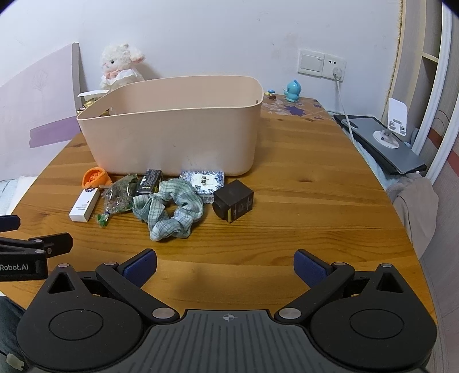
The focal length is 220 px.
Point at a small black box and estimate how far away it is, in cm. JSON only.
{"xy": [233, 200], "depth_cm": 24.9}
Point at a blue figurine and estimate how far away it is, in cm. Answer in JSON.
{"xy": [294, 88], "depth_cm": 56.2}
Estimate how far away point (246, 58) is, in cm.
57.1
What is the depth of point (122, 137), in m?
0.263
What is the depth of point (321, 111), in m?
0.551
